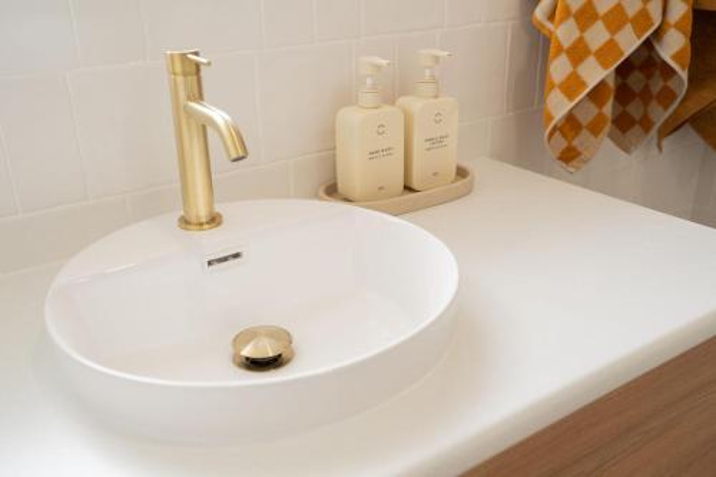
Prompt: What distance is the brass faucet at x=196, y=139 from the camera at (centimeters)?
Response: 111.9 centimeters

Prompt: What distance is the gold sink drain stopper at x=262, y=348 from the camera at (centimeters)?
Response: 107.7 centimeters

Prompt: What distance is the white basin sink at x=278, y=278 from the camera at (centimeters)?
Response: 119.7 centimeters

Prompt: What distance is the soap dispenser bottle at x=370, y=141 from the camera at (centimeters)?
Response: 127.8 centimeters

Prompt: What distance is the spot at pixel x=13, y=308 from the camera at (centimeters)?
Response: 111.7 centimeters

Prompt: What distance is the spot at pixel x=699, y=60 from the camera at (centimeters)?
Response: 157.3 centimeters

